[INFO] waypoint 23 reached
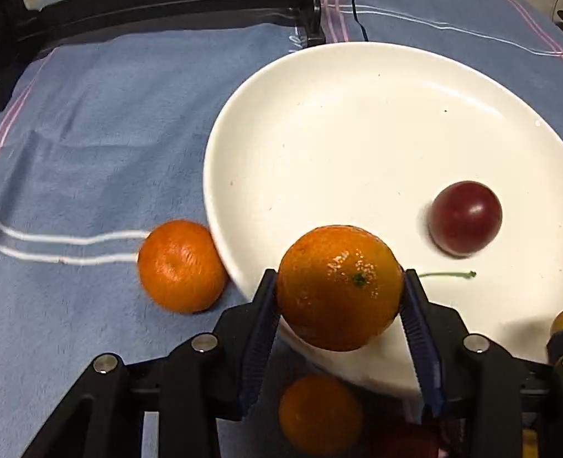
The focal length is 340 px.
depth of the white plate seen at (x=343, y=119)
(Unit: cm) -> 23
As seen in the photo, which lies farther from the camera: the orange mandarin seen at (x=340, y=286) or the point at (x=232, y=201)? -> point at (x=232, y=201)
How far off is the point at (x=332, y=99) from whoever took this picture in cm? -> 23
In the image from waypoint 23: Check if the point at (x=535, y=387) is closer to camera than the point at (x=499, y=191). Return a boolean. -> True
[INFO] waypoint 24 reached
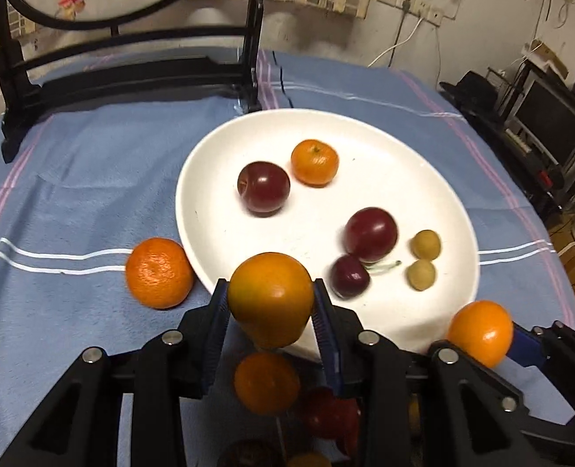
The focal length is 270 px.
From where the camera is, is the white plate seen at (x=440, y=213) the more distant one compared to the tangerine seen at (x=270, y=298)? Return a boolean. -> True
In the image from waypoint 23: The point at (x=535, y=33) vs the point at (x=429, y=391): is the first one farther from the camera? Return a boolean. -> True
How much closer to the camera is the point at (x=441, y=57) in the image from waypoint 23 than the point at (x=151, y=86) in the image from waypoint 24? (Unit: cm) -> 4
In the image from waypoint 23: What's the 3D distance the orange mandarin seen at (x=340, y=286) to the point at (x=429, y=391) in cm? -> 4
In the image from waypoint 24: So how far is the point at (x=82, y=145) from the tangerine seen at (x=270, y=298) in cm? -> 28
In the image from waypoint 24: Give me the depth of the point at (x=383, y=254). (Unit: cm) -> 19
